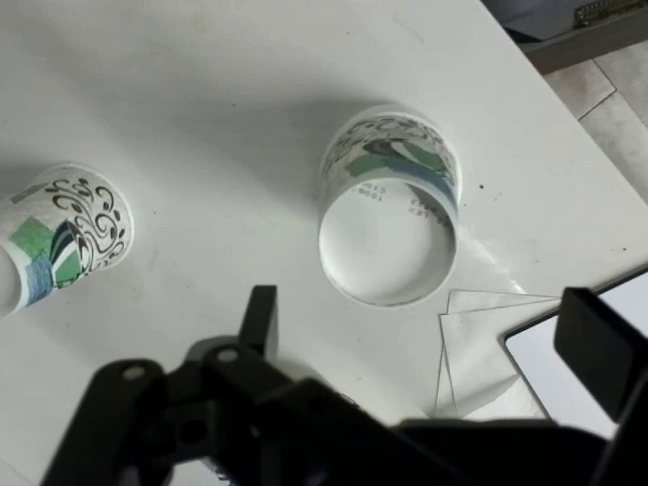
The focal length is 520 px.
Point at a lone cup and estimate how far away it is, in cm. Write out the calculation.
Location: (74, 227)
Endpoints: (6, 197), (57, 290)
Apparent size = √((57 − 6)² + (290 − 197)²) = 106 px
Actual size ≈ 6.7 cm
Distance = focal length × actual size ÷ apparent size = 520 × 6.7 ÷ 106 = 32.9 cm
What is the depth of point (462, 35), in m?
0.333
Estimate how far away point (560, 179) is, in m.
0.358
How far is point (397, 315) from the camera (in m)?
0.411
